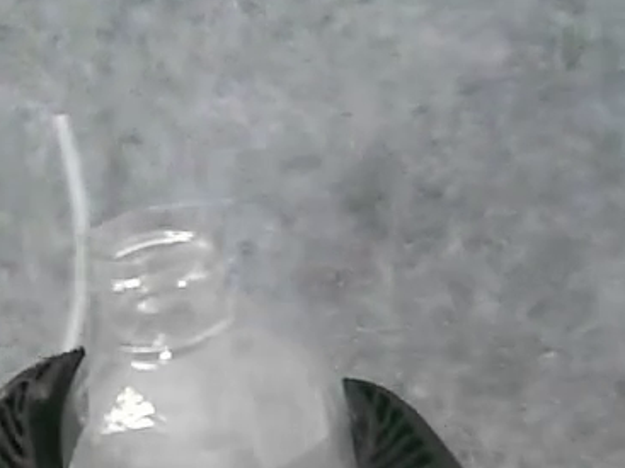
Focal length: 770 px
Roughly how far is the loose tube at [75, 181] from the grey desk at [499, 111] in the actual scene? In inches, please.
5.2 in

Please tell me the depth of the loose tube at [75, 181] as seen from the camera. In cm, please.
22.8 cm

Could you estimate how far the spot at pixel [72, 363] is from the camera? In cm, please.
13.4 cm

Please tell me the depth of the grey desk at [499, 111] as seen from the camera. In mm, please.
248 mm

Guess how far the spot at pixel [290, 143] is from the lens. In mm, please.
238 mm

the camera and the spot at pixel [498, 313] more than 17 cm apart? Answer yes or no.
yes

